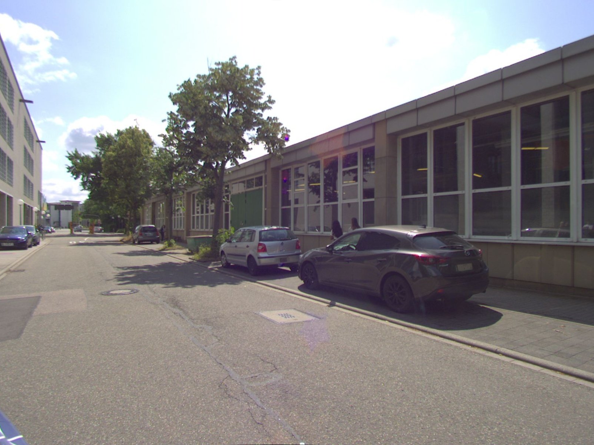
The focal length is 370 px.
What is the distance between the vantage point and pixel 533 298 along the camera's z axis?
733 cm

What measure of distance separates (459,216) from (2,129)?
4417cm

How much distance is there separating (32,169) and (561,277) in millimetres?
79494

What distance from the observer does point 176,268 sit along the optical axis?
13.3 m

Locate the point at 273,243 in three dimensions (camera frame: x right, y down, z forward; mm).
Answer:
(-722, 599, 10987)

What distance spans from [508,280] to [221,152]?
1050cm

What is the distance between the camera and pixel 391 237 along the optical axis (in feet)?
21.9

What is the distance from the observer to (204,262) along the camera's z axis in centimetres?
1499

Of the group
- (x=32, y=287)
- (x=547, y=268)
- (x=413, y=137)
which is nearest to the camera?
(x=547, y=268)

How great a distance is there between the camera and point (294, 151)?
16009 mm

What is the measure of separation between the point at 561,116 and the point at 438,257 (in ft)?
19.4

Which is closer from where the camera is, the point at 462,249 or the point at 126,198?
the point at 462,249

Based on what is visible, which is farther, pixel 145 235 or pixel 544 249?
pixel 145 235

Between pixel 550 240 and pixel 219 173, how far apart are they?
1225cm

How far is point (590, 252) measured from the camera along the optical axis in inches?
295

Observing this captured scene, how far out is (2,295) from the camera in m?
7.70

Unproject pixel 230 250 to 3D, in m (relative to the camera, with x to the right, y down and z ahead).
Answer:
(-2.25, 0.90, 12.34)

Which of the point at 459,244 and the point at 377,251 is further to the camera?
the point at 377,251

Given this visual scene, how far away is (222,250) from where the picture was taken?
1308 cm

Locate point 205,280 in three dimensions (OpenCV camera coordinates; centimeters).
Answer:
(-255, 157, 1013)

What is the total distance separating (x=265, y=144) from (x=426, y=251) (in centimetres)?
982

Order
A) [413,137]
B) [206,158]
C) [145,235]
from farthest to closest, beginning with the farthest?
1. [145,235]
2. [206,158]
3. [413,137]

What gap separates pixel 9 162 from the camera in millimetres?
41024
